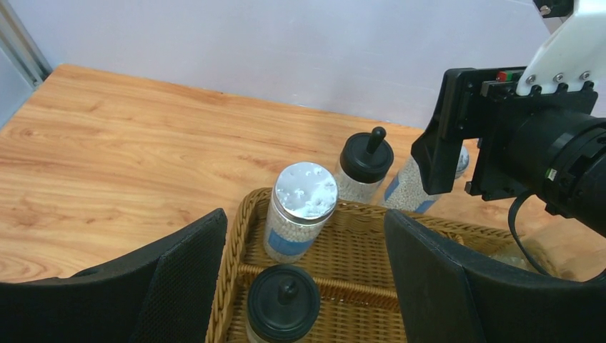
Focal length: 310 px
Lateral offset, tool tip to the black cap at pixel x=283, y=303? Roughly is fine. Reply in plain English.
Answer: Measured sideways from the fingers, the position of the black cap at pixel x=283, y=303 is 2 centimeters to the left.
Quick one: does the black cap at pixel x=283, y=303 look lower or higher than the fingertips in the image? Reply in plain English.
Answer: In the image, the black cap at pixel x=283, y=303 appears lower than the fingertips.
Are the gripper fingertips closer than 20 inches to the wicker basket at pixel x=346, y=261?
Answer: yes
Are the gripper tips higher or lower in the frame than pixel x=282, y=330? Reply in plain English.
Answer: In the frame, the gripper tips appear higher than pixel x=282, y=330.
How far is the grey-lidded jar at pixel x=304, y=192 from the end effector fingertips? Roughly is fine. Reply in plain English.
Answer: From the end effector fingertips to the grey-lidded jar at pixel x=304, y=192 it is 12 centimeters.
